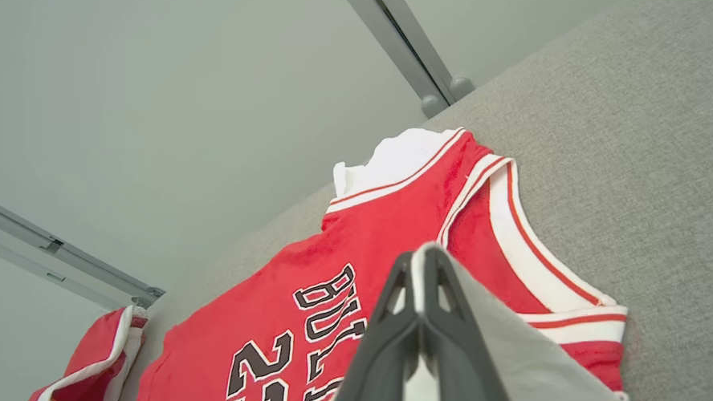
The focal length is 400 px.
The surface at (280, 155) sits 89.0 centimetres from the camera.
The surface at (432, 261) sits 9.6 centimetres from the camera.
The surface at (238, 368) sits 35.1 centimetres from the camera.
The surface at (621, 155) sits 23.0 centimetres from the camera.
